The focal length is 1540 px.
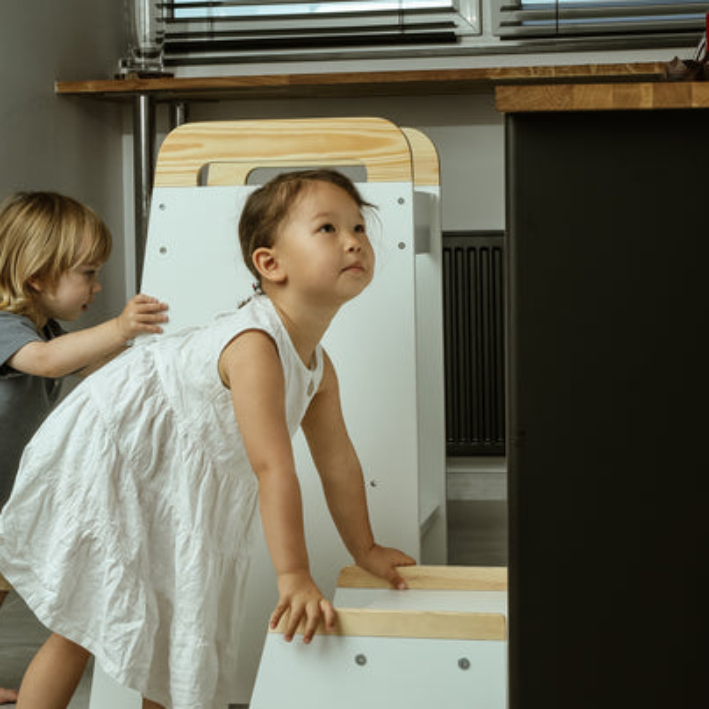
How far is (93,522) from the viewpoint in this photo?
165 cm

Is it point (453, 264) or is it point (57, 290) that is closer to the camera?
point (57, 290)

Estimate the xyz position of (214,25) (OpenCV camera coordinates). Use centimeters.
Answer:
(-36, -84, 395)

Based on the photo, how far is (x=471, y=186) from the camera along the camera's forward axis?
384 centimetres

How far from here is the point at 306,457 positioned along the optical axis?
195cm

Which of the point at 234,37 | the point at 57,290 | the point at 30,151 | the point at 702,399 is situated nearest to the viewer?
the point at 702,399

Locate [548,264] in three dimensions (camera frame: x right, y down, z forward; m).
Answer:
(0.17, -0.08, 1.33)

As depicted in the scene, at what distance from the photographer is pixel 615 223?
4.32 feet

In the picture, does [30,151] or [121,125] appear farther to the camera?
[121,125]

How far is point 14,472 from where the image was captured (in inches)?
82.4

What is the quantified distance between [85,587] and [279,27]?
2517mm

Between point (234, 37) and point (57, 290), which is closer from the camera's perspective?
point (57, 290)

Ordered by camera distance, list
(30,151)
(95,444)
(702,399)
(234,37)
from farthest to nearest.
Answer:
(234,37), (30,151), (95,444), (702,399)

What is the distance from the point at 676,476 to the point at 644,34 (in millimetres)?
2612

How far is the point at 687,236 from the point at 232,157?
0.83m

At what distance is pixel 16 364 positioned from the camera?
1944mm

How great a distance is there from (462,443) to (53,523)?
223cm

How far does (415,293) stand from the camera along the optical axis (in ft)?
6.38

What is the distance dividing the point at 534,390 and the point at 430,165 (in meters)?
0.81

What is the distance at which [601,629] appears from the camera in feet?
4.40

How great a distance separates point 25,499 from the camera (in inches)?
66.4

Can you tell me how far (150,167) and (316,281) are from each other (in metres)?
2.06

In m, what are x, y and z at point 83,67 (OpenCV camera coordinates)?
(-0.65, -0.69, 3.70)
